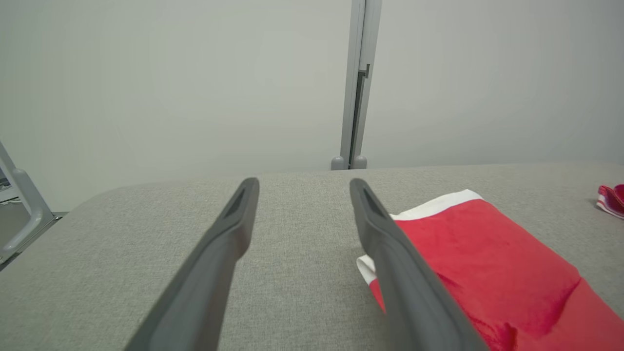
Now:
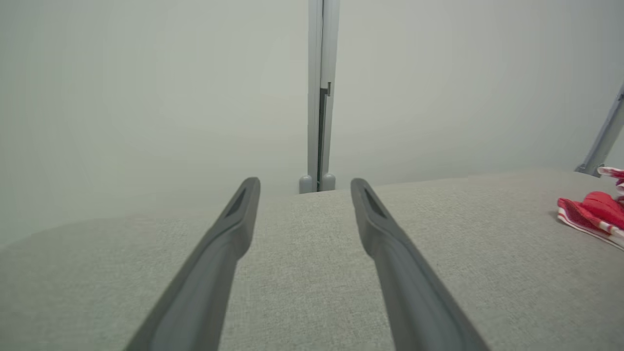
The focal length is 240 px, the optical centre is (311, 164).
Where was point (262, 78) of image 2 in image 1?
[303, 59]
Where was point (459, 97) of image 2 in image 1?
[502, 83]
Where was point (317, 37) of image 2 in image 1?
[358, 18]
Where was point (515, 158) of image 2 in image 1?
[557, 150]
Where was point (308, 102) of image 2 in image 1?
[346, 84]
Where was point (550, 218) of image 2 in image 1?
[588, 204]
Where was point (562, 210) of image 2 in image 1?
[602, 198]
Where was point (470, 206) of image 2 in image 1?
[507, 189]
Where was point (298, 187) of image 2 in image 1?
[330, 167]
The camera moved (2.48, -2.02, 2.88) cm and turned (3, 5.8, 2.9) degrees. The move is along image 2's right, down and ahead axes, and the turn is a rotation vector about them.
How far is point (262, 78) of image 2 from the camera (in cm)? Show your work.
Match in image 1: (303, 59)
Lens distortion: small
With the camera's turn undone = (303, 59) rotated by (-3, -5.8, -2.9) degrees = (274, 74)
Shift in x = 274 - 262 = 12 px
Pixels from centre = 274 - 311 = -37 px
Depth = (focal length * move right - pixels from centre * move ahead) / shift = (240 * 2.48 - (-37) * 2.88) / 12 = (595.2 - (-106.56)) / 12 = 701.76 / 12 = 58.5 cm
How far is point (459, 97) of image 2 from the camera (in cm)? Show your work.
Match in image 1: (502, 83)
Lens distortion: small
With the camera's turn undone = (502, 83) rotated by (-3, -5.8, -2.9) degrees = (459, 94)
Shift in y = 94 - 97 = -3 px, too small to triangulate
Estimated depth: about 69.5 cm
